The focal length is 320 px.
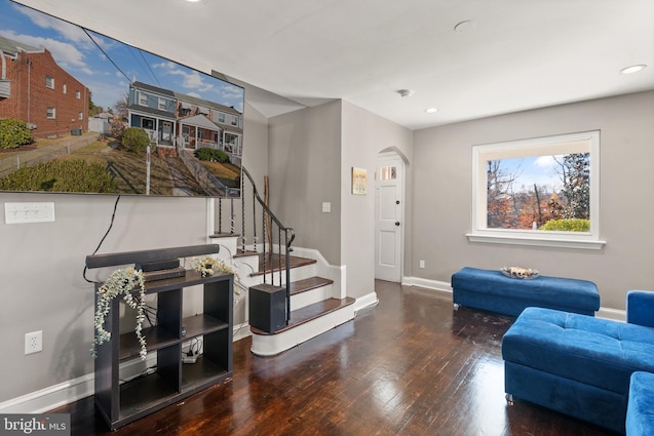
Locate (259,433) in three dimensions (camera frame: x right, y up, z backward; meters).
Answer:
(-0.38, -1.22, -1.80)

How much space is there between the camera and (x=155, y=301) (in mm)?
2449

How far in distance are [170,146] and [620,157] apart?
4579 mm

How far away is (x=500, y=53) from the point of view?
2.60m

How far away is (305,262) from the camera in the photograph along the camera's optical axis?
3.81 m

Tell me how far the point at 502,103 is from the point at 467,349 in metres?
2.86

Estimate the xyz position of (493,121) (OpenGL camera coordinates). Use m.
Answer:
(2.28, 1.33, -4.36)

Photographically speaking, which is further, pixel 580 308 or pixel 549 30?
pixel 580 308

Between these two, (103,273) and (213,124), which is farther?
(213,124)

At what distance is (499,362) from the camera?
262 cm

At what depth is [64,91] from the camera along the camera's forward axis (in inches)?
75.2

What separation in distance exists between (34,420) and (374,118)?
4.22m

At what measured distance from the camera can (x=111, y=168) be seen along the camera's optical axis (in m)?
2.12

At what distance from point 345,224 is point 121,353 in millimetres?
2496

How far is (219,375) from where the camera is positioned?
231 cm

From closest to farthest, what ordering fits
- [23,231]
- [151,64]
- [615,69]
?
1. [23,231]
2. [151,64]
3. [615,69]

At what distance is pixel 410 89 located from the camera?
3407 millimetres

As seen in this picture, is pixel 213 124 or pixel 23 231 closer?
pixel 23 231

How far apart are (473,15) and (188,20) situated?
6.25 ft

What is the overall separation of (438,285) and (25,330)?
4.62 m

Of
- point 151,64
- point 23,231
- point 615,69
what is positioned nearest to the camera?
point 23,231

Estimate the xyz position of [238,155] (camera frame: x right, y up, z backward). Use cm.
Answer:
(-78, 56, -282)

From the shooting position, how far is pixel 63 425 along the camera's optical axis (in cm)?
186
